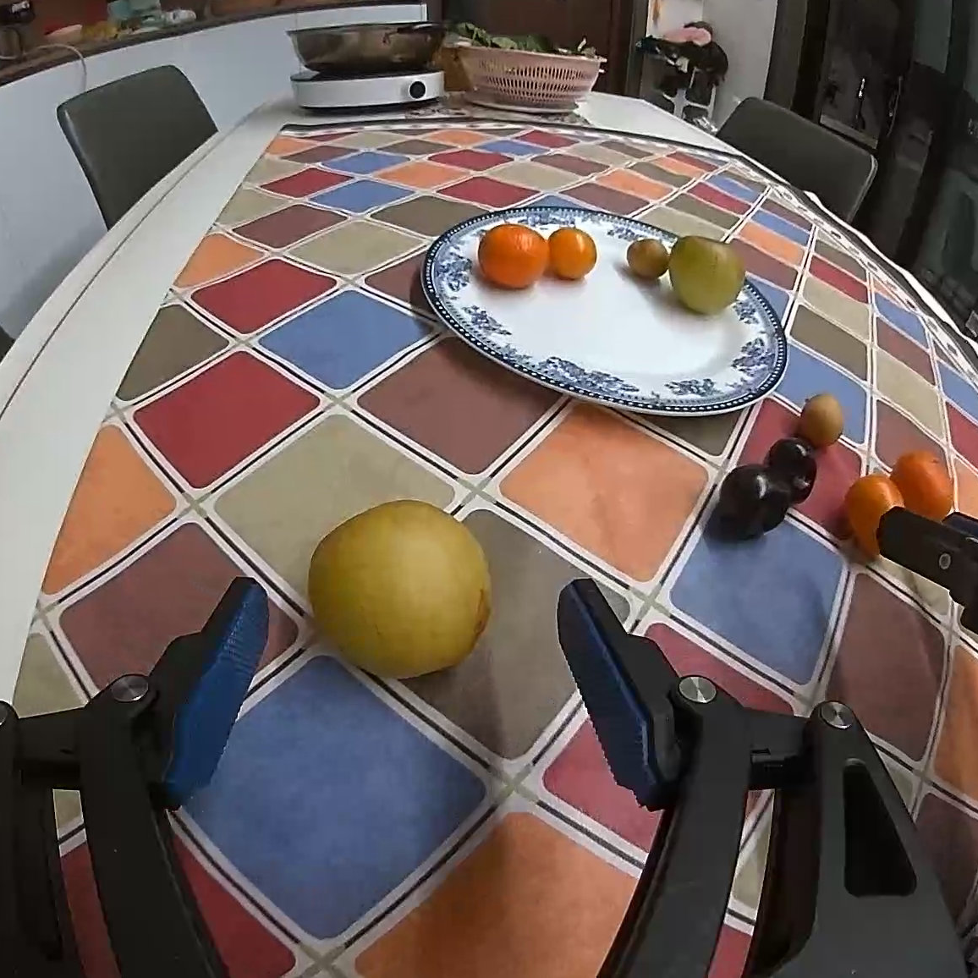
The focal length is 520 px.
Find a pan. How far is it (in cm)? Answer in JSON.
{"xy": [366, 57], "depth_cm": 59.7}
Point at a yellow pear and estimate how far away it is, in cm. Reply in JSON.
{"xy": [400, 587], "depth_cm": 12.1}
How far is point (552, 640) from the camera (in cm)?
15.1
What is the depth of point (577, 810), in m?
0.115
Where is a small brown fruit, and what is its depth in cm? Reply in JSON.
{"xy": [648, 257], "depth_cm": 28.3}
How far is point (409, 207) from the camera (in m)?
0.376
